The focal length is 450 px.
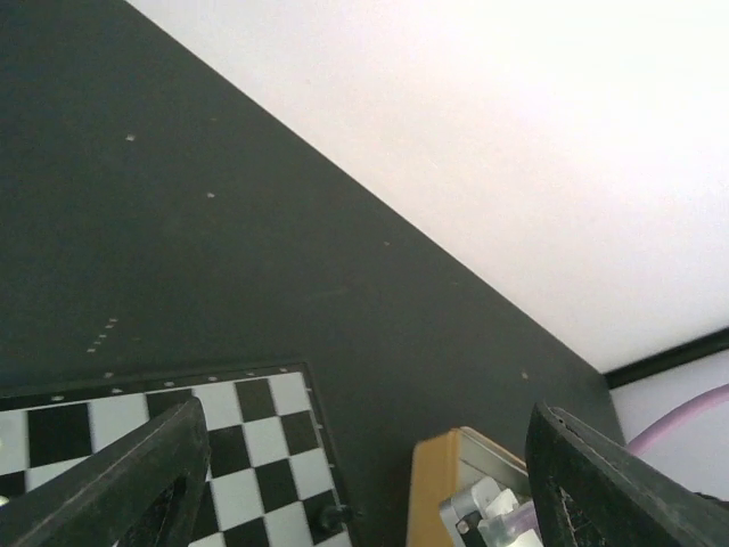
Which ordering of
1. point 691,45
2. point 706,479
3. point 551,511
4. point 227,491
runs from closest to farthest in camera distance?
1. point 551,511
2. point 227,491
3. point 691,45
4. point 706,479

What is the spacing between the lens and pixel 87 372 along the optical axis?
0.287 m

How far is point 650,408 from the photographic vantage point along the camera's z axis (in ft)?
2.840

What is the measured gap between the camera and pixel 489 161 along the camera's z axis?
0.626m

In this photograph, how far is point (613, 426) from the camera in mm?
814

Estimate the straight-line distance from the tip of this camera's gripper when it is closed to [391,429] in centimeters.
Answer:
36.7

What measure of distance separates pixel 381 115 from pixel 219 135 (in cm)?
21.6

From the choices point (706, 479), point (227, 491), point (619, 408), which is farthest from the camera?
point (619, 408)

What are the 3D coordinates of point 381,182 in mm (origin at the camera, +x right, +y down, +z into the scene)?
(22, -140, 669)

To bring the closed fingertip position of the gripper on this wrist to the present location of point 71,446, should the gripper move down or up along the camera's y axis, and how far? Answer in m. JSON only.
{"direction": "down", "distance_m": 0.062}

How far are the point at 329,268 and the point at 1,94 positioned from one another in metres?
0.320

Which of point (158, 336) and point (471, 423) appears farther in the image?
point (471, 423)

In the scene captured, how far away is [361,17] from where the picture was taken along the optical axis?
0.513 meters

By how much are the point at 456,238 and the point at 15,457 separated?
24.34 inches

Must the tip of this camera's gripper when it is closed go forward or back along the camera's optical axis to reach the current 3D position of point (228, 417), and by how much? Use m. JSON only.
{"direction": "forward", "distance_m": 0.224}

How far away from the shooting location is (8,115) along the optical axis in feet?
1.117

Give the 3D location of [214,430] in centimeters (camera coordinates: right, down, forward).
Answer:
(-10.5, 10.6, 30.8)

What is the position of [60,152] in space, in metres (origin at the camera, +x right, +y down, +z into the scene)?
(-0.244, -0.100, 0.354)

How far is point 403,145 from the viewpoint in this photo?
0.622m

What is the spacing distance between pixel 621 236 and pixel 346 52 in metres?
0.497

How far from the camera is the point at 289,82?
0.574 metres

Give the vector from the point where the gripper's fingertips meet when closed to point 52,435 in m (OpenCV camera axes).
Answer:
(-0.175, 0.056, 0.150)

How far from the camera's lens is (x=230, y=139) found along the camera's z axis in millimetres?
503

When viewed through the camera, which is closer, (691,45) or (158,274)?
(158,274)

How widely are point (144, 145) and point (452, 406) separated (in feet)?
1.405

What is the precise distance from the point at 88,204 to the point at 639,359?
0.986 metres

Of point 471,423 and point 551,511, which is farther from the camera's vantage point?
point 471,423
